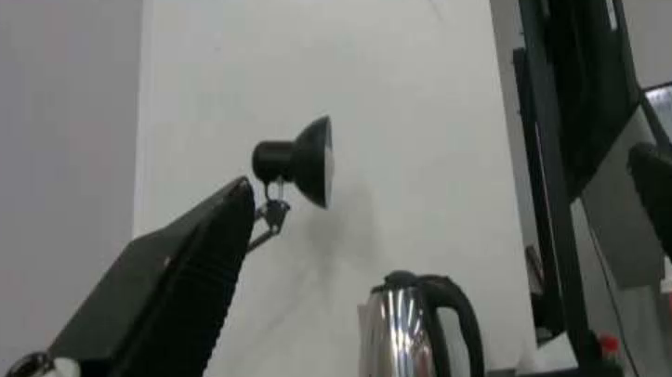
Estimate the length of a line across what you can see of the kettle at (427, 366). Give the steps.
Actual size: about 19.5 cm
Edges: (360, 366), (483, 366)
Apparent size = 483 - 360 = 123 px
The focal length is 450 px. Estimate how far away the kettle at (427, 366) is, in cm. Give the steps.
Depth = focal length * actual size / apparent size = 450 * 19.5 / 123 = 71.3 cm
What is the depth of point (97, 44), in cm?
92.0
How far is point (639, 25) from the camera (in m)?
2.62
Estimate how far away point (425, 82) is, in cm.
85.9
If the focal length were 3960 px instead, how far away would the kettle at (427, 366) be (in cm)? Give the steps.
Depth = focal length * actual size / apparent size = 3960 * 19.5 / 123 = 627.8 cm
